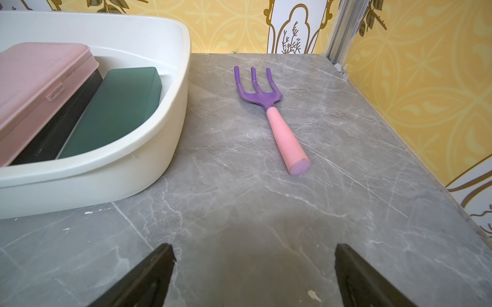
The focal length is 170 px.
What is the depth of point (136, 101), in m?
0.224
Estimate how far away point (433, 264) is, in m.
0.158
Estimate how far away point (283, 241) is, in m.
0.162
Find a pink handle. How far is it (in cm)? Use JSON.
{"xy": [296, 160], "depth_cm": 19.1}
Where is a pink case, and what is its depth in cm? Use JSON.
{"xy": [45, 70], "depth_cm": 19.7}
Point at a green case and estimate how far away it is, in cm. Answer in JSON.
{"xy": [123, 103], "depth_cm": 21.7}
